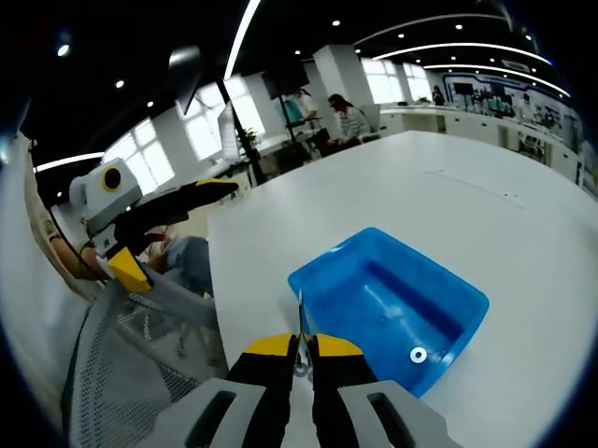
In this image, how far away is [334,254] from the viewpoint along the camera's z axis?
0.218m

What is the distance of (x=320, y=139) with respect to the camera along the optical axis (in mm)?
2367

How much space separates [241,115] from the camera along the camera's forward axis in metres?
3.394

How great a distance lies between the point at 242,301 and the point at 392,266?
208 millimetres

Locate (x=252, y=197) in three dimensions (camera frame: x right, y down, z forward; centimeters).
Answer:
(-15.9, -13.7, 62.2)

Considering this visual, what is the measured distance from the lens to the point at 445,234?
0.243 m

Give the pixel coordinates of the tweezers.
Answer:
(302,323)

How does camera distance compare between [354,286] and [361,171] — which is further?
[361,171]

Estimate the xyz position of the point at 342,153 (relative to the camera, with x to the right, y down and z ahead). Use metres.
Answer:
(0.171, -0.360, 0.759)

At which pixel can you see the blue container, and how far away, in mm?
(391,303), 191 mm

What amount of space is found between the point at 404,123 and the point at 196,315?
10.593 feet

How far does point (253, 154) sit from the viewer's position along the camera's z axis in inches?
32.41

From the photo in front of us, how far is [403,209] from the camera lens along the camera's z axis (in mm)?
327

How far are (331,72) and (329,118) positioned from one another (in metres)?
1.148

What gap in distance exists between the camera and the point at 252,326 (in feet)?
0.744

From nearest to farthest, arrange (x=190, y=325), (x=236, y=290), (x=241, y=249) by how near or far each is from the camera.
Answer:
(x=190, y=325), (x=236, y=290), (x=241, y=249)

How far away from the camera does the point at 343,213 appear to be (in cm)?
37.6

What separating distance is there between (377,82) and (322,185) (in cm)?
534.7

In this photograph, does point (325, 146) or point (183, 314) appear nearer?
point (183, 314)
